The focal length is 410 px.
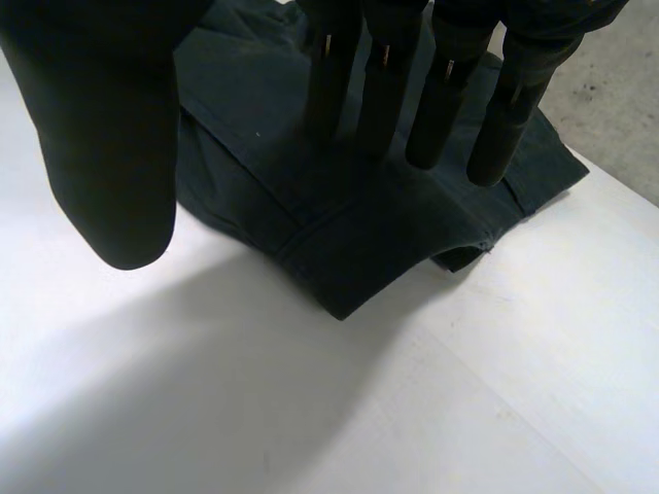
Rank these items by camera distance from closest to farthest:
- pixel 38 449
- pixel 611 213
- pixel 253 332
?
pixel 38 449, pixel 253 332, pixel 611 213

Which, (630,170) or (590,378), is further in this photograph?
(630,170)

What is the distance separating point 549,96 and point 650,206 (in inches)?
8.12

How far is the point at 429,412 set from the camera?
16.7 centimetres

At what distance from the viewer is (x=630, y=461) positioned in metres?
0.187

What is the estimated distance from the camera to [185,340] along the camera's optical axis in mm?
152

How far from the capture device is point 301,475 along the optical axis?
135 mm

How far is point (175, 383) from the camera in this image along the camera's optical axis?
14.1cm

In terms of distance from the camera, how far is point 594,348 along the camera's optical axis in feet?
0.761

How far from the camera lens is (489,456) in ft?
0.526

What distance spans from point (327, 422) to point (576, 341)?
16.4cm

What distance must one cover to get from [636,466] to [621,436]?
13mm

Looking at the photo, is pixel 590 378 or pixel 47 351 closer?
pixel 47 351

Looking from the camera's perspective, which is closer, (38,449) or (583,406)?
(38,449)

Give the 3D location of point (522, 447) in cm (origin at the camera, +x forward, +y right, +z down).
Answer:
(16.9, 8.3, 8.6)

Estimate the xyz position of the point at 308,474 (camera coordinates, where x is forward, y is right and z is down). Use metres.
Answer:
(0.136, -0.006, 0.078)

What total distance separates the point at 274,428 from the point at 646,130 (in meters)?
0.642

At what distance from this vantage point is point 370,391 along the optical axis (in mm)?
164

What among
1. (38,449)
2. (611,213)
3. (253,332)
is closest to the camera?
(38,449)

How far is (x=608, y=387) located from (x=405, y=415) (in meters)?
0.128

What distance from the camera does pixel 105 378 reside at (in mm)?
134

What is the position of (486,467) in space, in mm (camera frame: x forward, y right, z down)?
(157, 63, 88)

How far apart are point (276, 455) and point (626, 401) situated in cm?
19.1
